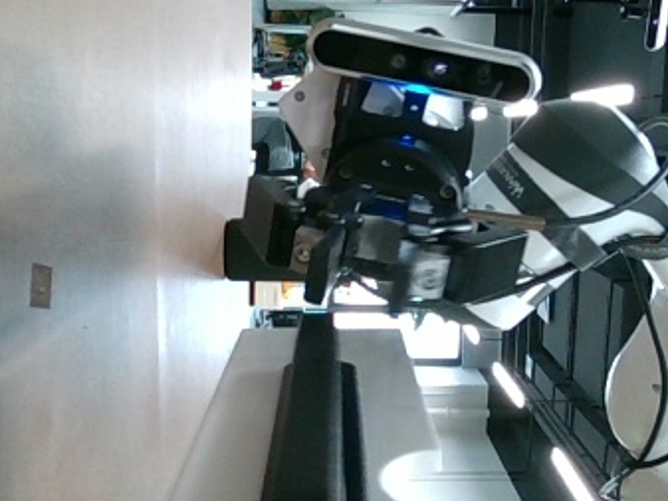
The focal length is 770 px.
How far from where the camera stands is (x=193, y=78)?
87.2 cm

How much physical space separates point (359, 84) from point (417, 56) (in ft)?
0.099

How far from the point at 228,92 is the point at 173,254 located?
474mm

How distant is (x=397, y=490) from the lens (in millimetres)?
252

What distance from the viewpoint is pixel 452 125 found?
0.376 meters

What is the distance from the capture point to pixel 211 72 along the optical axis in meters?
1.009

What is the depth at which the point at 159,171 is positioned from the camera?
702 mm

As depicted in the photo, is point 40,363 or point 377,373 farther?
point 40,363

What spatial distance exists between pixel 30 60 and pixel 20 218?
0.083 meters

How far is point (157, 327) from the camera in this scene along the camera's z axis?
700mm

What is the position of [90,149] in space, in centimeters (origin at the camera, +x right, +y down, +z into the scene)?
(-15.7, -6.5, 49.9)

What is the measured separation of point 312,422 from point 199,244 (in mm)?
740

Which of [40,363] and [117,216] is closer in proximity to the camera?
[40,363]

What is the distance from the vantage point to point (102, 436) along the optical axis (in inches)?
20.98

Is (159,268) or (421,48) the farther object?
(159,268)

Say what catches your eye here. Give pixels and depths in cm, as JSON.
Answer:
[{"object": "handle", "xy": [314, 448], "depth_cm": 18.4}]

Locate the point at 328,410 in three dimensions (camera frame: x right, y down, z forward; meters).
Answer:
(-0.002, 0.042, 0.202)

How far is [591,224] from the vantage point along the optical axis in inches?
22.76
